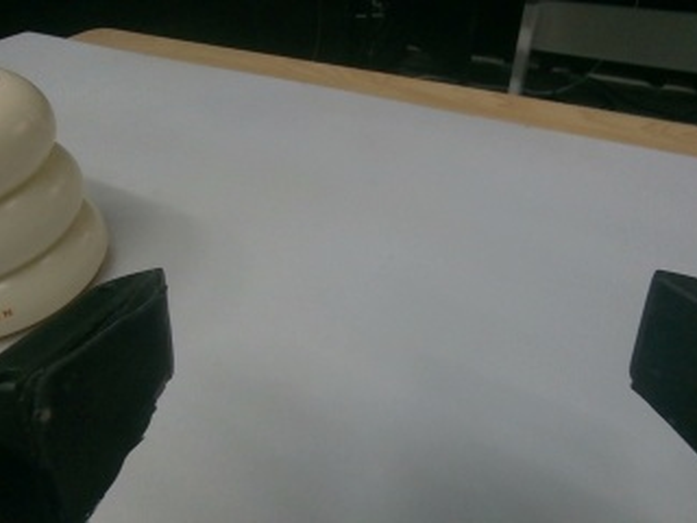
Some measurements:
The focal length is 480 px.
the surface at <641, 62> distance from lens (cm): 140.9
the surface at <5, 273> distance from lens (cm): 20.1
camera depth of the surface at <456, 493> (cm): 16.5
